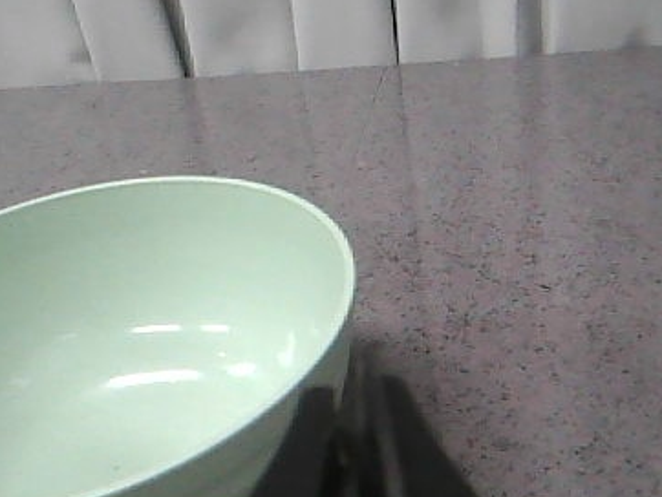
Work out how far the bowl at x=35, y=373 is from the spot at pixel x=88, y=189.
About 8.3 centimetres apart.
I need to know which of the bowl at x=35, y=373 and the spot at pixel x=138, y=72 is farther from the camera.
That would be the spot at pixel x=138, y=72.
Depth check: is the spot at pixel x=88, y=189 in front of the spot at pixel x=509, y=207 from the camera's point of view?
Yes.
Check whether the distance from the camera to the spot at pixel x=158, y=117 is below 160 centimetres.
Yes.
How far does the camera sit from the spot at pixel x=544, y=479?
Roughly 35.2 centimetres from the viewpoint.
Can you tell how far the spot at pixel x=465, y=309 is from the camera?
Roughly 45.5 centimetres from the viewpoint.
